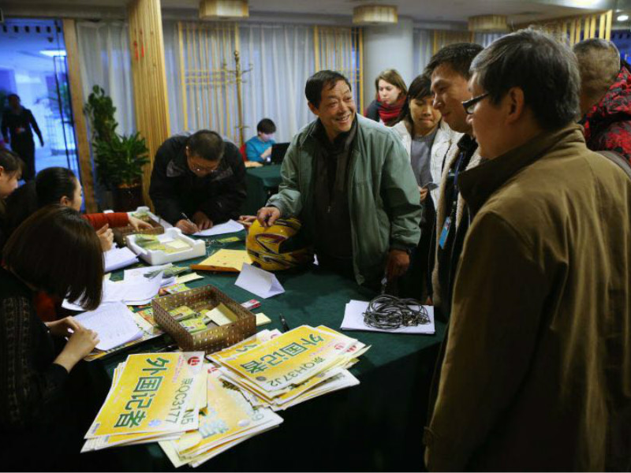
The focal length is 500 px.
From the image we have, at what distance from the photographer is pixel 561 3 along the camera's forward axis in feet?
23.8

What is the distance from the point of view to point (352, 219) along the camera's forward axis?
2.36 meters

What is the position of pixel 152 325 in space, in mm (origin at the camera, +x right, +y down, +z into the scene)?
(-604, 329, 1830)

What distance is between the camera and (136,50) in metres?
5.58

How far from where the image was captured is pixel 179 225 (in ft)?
9.99

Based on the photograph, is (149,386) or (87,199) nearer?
(149,386)

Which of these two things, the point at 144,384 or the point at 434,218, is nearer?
the point at 144,384

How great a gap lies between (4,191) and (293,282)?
6.05 feet

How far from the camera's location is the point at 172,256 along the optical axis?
2554 mm

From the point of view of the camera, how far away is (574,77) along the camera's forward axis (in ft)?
3.19

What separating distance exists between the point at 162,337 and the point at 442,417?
110cm

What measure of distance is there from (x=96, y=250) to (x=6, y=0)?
217 inches

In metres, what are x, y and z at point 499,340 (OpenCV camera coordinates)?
(0.35, 0.19, 0.94)

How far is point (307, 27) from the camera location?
25.0 feet

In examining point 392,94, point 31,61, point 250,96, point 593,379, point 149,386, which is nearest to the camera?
point 593,379

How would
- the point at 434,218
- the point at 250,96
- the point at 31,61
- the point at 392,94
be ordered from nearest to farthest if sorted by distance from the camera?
the point at 434,218 → the point at 392,94 → the point at 31,61 → the point at 250,96

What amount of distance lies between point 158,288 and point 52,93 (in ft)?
17.8

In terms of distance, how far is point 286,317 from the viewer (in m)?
1.91

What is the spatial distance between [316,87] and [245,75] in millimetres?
5268

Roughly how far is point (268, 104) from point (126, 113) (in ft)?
6.84

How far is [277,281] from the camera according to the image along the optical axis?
2136mm

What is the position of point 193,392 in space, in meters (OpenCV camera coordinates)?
(-0.34, 0.44, 1.40)

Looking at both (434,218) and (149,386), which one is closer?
(149,386)
